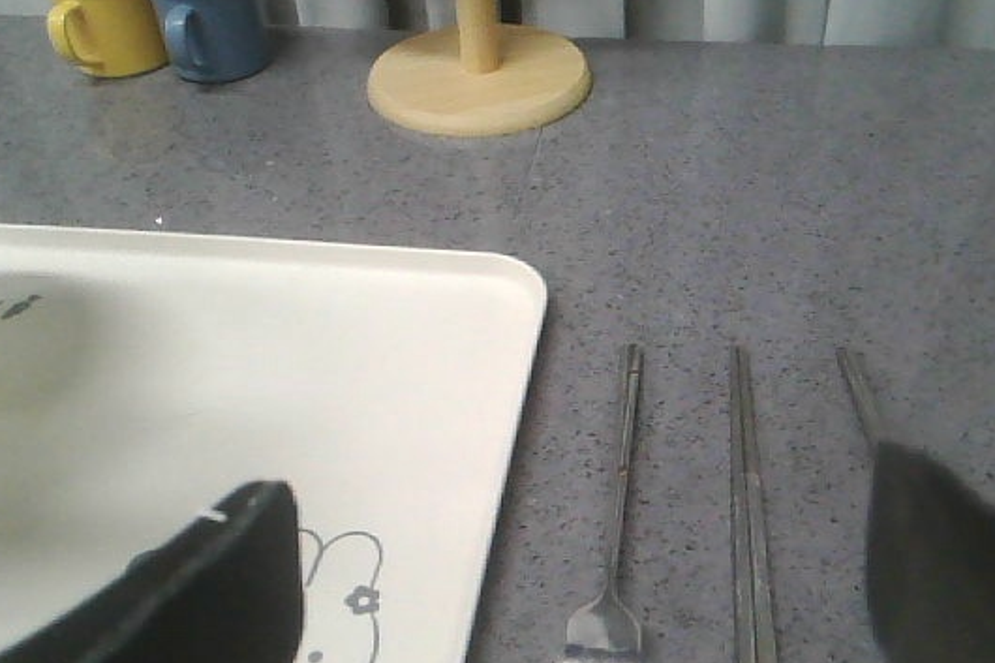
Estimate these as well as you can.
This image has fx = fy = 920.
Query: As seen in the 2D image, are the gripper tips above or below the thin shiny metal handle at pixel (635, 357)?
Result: In the 2D image, the gripper tips are below the thin shiny metal handle at pixel (635, 357).
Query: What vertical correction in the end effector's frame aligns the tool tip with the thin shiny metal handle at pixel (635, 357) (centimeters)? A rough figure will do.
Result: It's 10 centimeters down in the gripper's frame.
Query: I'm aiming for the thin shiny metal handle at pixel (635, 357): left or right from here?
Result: From what I can see, right.
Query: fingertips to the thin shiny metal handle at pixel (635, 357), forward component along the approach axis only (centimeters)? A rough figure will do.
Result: Around 27 centimeters to go.
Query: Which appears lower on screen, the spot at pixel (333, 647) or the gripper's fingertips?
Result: In the picture, the spot at pixel (333, 647) appears lower than the gripper's fingertips.
